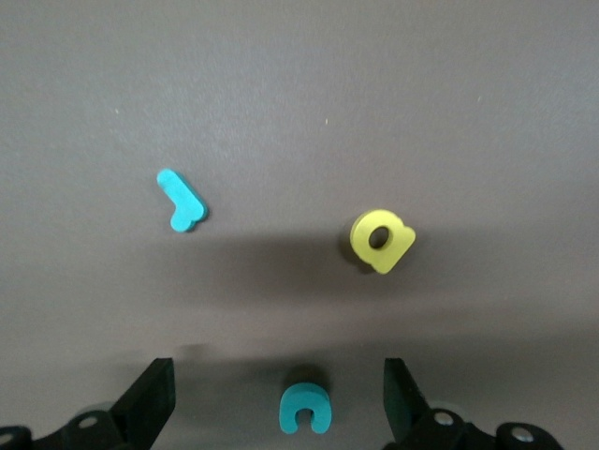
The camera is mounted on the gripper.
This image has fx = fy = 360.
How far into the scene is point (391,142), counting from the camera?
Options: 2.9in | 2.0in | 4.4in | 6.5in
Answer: 6.5in
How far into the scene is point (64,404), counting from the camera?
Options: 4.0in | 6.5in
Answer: 6.5in
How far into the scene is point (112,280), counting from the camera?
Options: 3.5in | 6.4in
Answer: 6.4in
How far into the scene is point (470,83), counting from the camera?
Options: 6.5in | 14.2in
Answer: 6.5in
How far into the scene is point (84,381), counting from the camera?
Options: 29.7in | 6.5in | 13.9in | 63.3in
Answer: 6.5in
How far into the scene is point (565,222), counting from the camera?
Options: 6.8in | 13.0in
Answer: 6.8in
